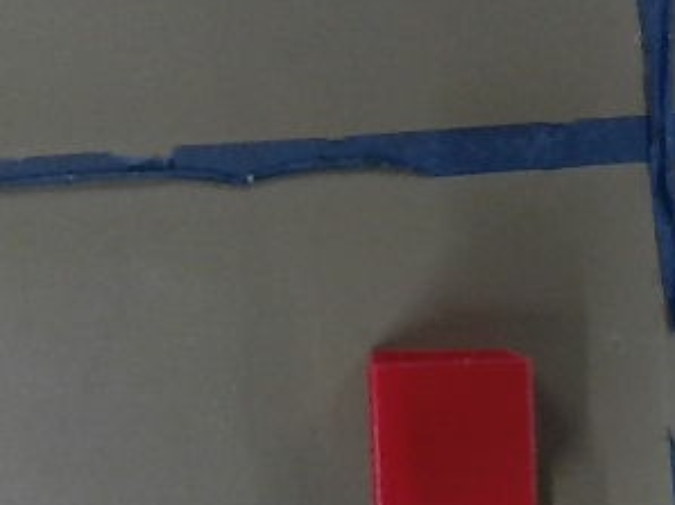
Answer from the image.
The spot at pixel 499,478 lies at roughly 20 cm from the camera.
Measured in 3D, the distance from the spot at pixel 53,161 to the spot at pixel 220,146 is 3 cm.
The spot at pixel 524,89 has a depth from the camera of 23 cm.
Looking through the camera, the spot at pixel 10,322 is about 23 cm away.
